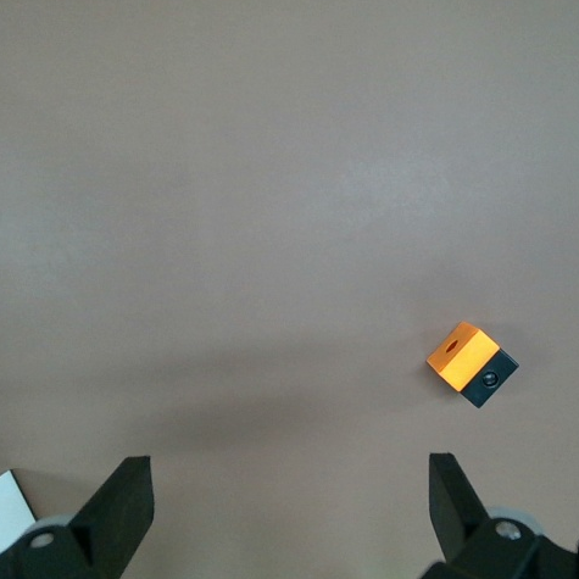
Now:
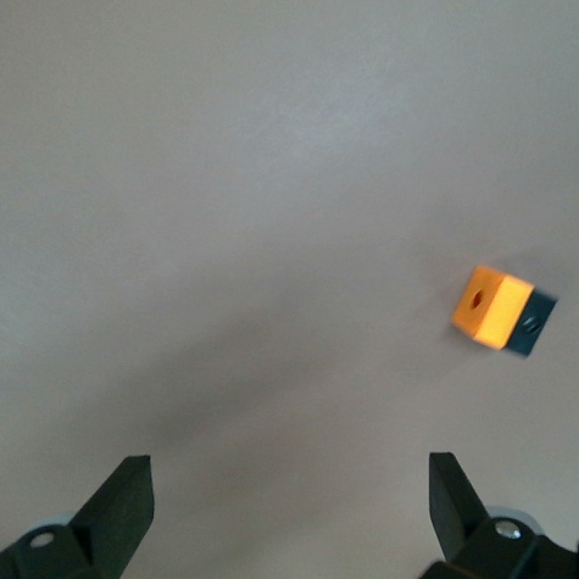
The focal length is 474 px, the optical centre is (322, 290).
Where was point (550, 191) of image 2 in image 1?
[542, 280]
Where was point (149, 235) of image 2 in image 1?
[205, 204]
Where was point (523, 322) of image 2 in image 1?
[484, 375]
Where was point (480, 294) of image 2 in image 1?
[456, 342]
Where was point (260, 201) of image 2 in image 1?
[301, 207]
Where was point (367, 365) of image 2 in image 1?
[343, 374]
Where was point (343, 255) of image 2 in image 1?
[353, 273]
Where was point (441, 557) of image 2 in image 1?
on the gripper
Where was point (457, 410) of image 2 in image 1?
[408, 444]
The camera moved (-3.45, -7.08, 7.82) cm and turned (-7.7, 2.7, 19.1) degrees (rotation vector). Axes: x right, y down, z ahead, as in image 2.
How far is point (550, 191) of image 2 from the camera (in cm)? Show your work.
Same point in image 1: (542, 280)
Lens distortion: small
Without the rotation = (542, 280) rotated by (7.7, -2.7, -19.1) degrees = (494, 149)
Disparity in x = 494 - 550 = -56 px
Pixels from centre = 494 - 322 = 172 px
Depth = (focal length × move right - pixels from centre × move ahead) / disparity = (474 × (-3.45) - 172 × 7.82) / (-56) = (-1635.3 - 1345.04) / (-56) = -2980.34 / (-56) = 53.2 cm
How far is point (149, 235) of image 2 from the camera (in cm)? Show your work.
Same point in image 1: (205, 204)
Lens distortion: small
Without the rotation = (205, 204) rotated by (7.7, -2.7, -19.1) degrees = (144, 185)
Disparity in y = 185 - 235 = -50 px
Pixels from centre = 185 - 290 = -105 px
Depth = (focal length × move down - pixels from centre × move ahead) / disparity = (474 × (-7.08) - (-105) × 7.82) / (-50) = (-3355.92 - (-821.1)) / (-50) = -2534.82 / (-50) = 50.7 cm
